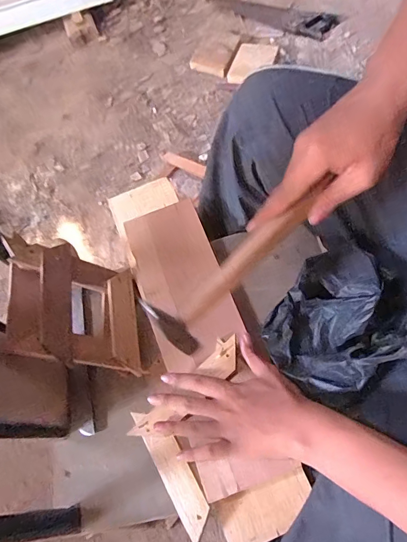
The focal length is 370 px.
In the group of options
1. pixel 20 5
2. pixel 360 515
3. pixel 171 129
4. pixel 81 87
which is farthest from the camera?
pixel 20 5

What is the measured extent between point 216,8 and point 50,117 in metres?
0.83

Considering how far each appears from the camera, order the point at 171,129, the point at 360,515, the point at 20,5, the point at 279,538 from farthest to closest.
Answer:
the point at 20,5 > the point at 171,129 > the point at 279,538 > the point at 360,515

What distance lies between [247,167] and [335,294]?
8.35 inches

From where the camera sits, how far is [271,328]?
446 mm

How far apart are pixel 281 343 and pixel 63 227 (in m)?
1.09

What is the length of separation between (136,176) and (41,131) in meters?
0.55

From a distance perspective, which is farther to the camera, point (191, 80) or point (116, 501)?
point (191, 80)

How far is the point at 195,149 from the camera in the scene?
4.671ft

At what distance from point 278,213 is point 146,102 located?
138.0 cm

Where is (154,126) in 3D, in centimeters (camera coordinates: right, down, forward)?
(-16.5, -50.5, 153.2)

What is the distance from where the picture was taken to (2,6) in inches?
75.73

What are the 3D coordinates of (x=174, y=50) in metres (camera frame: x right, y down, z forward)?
(-0.100, -0.866, 1.756)

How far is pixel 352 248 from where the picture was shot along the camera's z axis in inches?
16.77

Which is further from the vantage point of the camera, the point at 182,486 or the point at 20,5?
the point at 20,5

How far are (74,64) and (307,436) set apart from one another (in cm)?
188.3

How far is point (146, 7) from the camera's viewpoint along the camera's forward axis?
1.94 meters

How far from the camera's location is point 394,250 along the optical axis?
413 mm

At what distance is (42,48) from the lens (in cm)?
197.5

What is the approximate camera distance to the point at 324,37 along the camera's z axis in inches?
61.98

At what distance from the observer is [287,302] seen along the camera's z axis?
0.46 meters

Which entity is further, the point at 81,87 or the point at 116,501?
the point at 81,87

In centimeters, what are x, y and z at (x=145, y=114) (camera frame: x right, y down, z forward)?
(-20.1, -55.9, 157.4)
